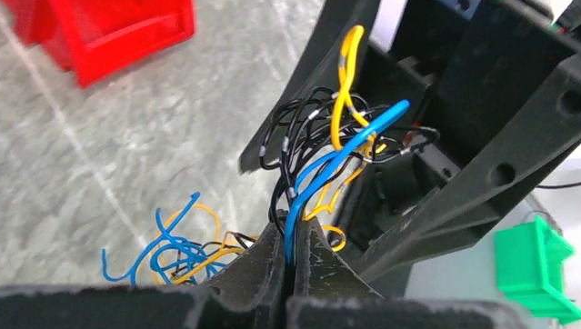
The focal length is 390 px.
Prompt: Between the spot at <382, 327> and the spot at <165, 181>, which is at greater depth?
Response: the spot at <165, 181>

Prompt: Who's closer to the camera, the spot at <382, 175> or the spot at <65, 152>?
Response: the spot at <65, 152>

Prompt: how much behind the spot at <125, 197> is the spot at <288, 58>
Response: 16.9 cm

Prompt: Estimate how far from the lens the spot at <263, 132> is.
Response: 19.2 cm

